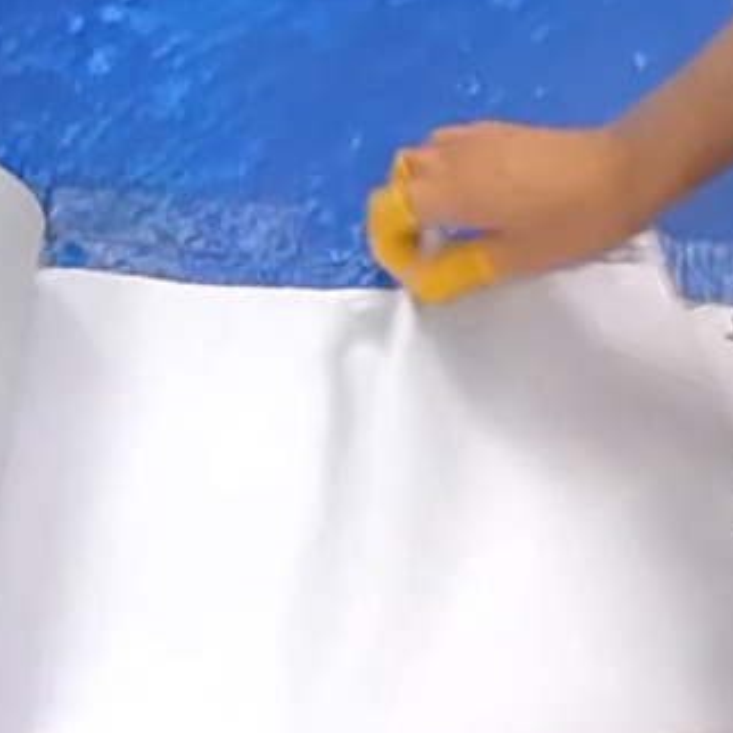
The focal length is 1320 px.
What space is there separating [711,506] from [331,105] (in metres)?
0.31

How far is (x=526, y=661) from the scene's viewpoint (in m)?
0.57

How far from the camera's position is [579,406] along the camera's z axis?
63.4 cm

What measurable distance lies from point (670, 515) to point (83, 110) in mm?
394

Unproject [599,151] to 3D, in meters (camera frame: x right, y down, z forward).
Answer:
(0.099, -0.091, 0.557)

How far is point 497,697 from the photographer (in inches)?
22.10

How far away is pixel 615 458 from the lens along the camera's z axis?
0.62 m

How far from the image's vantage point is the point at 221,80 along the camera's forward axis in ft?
2.50

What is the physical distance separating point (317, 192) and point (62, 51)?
0.19 meters

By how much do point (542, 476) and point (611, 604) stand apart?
65 mm

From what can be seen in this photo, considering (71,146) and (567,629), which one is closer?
(567,629)

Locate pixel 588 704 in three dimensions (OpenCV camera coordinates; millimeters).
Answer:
(89, 136, 557)

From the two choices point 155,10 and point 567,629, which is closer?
point 567,629

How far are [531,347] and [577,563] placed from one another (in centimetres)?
10.5

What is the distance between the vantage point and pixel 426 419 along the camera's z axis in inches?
24.66

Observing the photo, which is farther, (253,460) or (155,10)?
(155,10)

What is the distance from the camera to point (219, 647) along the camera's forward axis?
580mm

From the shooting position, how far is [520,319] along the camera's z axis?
644 mm

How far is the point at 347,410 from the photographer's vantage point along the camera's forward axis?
0.62m

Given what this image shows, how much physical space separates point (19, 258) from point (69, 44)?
22.8 centimetres

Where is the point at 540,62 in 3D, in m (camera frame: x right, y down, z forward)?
(0.101, -0.176, 0.754)
